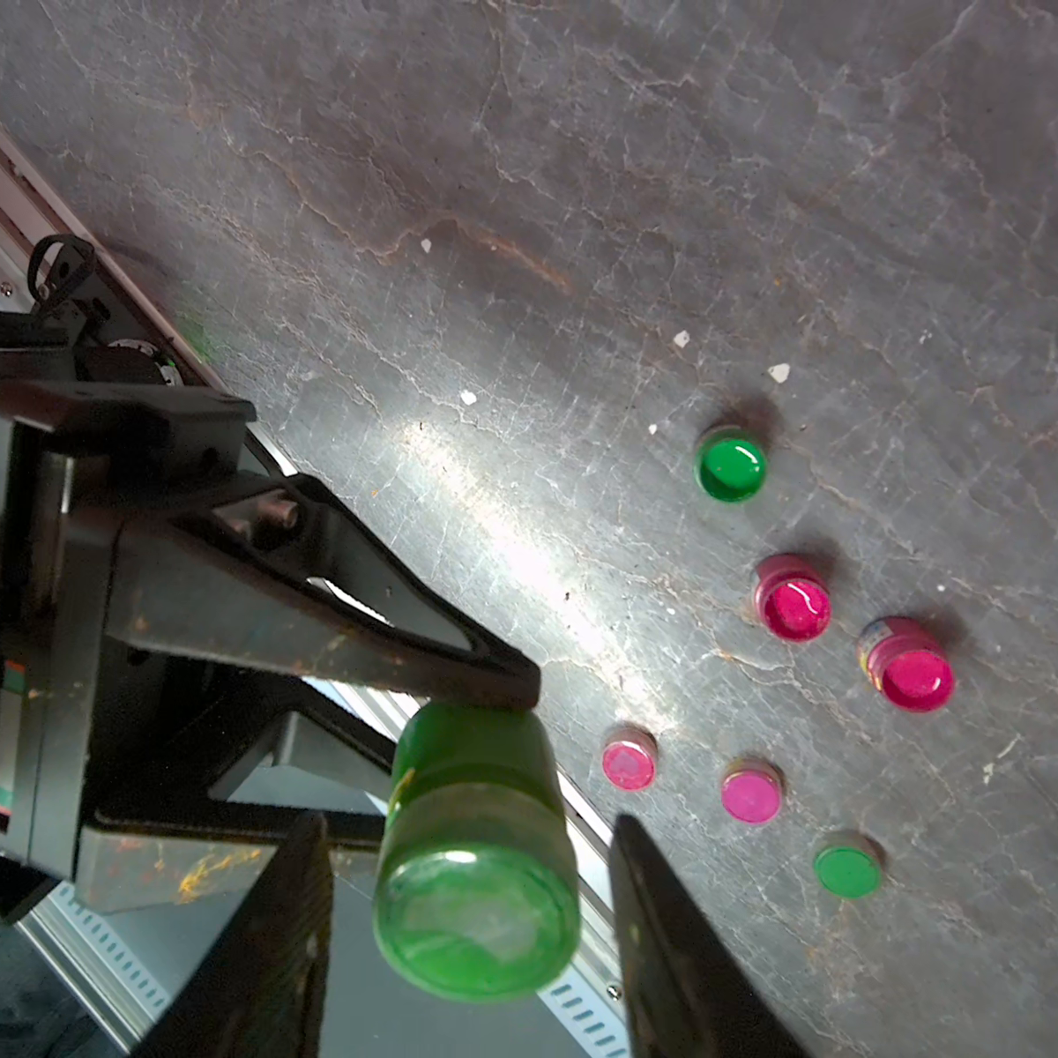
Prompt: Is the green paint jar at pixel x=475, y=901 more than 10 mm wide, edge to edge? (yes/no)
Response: Yes

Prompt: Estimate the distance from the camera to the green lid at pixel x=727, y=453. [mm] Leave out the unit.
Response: 276

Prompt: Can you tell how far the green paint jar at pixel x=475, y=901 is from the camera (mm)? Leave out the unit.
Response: 91

